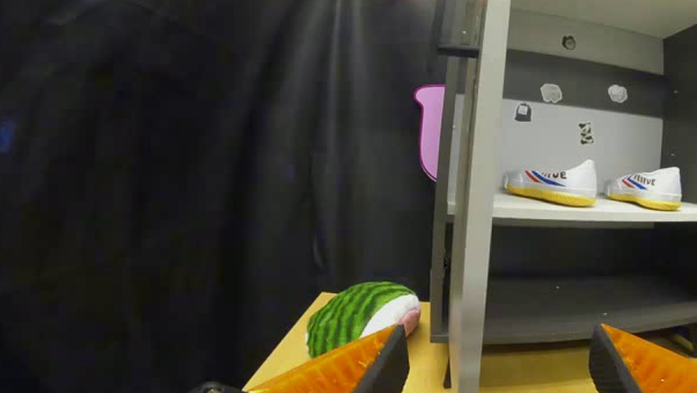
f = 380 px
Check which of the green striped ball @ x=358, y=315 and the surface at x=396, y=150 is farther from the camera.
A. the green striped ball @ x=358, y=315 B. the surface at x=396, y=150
B. the surface at x=396, y=150
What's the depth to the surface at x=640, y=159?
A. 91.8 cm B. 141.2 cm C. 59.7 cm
C. 59.7 cm
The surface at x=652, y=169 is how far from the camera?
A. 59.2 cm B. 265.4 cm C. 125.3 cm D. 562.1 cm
A. 59.2 cm
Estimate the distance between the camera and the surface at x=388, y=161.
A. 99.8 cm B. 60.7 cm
A. 99.8 cm
